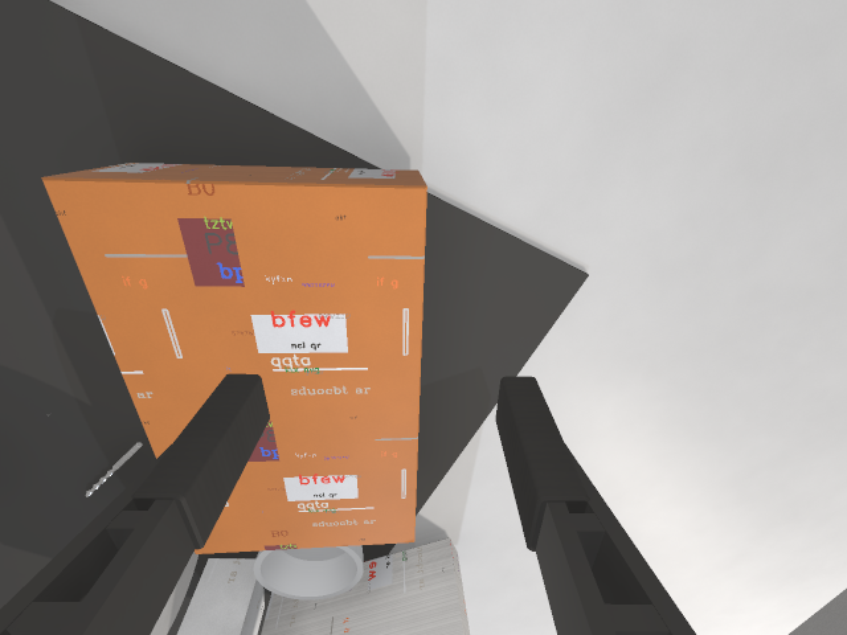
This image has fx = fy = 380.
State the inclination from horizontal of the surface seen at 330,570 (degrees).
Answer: 76
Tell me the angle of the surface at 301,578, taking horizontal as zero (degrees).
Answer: 79
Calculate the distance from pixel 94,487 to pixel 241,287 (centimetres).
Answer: 21.0
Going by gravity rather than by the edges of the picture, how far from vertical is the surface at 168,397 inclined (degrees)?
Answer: 90
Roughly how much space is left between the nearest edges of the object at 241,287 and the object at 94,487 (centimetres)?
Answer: 4.2
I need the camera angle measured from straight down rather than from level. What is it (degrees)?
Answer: 28
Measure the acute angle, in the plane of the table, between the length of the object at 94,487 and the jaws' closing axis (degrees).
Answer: 42
